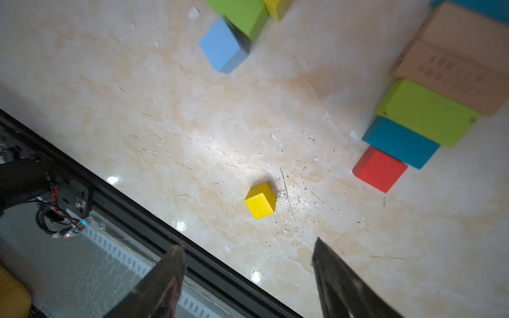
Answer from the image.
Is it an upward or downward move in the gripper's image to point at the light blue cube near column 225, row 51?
up
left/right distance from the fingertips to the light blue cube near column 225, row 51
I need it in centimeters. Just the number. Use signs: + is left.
+2.2
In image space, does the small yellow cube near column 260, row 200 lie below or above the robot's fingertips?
above
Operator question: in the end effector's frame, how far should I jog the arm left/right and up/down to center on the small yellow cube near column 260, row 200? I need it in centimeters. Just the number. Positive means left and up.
(-1.2, -4.2)
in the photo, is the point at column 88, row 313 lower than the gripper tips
yep
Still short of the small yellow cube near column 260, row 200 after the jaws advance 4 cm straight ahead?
yep
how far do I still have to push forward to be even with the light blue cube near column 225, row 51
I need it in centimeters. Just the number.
12.1
